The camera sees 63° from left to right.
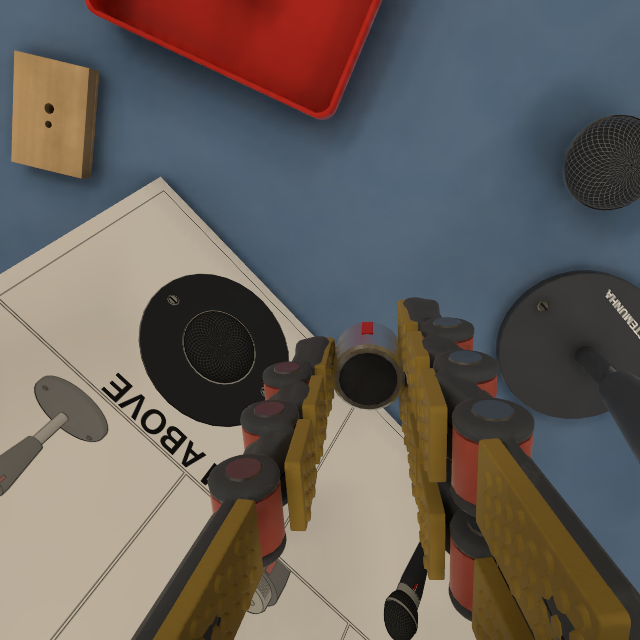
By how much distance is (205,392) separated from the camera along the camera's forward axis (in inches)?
12.37

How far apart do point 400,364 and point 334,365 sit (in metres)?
0.02

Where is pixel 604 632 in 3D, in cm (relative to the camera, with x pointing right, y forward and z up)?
(3.1, 5.7, -3.4)

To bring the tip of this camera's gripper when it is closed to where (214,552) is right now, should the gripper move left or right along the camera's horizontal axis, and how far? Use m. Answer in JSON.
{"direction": "left", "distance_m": 0.033}

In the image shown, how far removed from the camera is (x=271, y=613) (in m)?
0.28

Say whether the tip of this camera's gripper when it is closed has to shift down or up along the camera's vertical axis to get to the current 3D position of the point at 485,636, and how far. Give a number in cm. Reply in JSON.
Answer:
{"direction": "down", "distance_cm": 3.8}

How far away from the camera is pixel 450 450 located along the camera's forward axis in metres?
0.12

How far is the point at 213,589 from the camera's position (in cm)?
8.3

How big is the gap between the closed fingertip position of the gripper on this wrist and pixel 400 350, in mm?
18

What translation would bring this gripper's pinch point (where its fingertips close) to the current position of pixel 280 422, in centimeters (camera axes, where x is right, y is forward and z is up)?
(-2.5, -4.0, -0.5)

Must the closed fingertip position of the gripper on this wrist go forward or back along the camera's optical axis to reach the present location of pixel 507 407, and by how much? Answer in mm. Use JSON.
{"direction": "back", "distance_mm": 68}

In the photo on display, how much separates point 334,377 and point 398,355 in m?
0.02

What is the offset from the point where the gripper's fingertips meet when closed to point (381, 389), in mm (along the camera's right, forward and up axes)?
(5, 4, -2)

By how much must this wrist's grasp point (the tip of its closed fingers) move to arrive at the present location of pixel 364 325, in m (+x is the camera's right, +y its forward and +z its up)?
(0.001, 0.016, 0.018)

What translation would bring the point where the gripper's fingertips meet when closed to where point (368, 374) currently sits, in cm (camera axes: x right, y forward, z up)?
(0.1, 0.2, 0.3)

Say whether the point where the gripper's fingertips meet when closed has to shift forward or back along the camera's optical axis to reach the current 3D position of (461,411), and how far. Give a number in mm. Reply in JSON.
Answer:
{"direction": "back", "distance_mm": 67}

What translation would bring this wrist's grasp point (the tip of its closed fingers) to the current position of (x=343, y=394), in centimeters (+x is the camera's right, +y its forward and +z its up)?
(-0.7, 0.6, -0.4)

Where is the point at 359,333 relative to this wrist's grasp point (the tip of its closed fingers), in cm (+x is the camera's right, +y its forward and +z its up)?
(-0.1, 1.1, 1.6)

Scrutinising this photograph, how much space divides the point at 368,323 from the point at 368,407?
1.19 inches

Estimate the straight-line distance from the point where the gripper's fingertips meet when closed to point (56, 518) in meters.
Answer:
0.17
